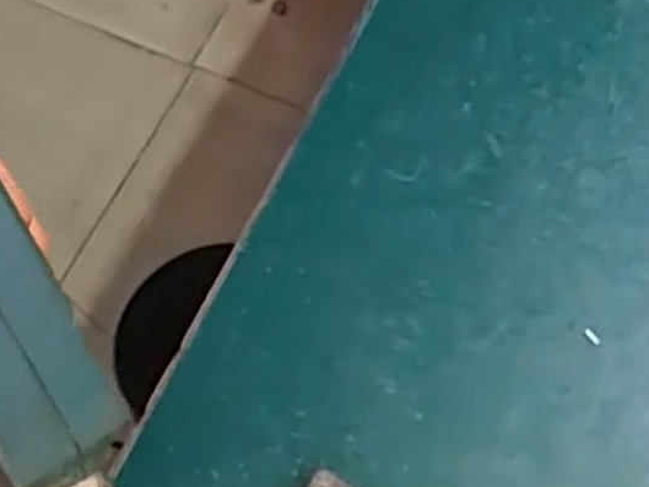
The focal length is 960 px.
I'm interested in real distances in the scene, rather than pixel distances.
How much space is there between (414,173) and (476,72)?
0.042m

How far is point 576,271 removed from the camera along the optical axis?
0.958 feet

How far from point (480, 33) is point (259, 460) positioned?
6.33 inches

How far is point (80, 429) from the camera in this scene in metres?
0.178

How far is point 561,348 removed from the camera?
28.3 cm

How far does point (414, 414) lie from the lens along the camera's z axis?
277mm

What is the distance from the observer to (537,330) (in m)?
0.286

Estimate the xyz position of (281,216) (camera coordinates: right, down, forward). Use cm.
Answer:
(-1.3, -0.8, 30.3)

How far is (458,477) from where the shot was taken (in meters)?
0.269

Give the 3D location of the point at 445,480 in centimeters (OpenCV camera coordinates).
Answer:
(3.5, 6.8, 26.9)

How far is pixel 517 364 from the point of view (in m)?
0.282

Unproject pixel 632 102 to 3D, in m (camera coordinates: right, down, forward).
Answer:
(0.103, -0.047, 0.316)

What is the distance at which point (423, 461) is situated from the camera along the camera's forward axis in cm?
27.2

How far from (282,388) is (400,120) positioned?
96mm

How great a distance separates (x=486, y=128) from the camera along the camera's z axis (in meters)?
0.312

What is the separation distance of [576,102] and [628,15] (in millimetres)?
40

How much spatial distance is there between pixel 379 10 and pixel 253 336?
12.3 centimetres
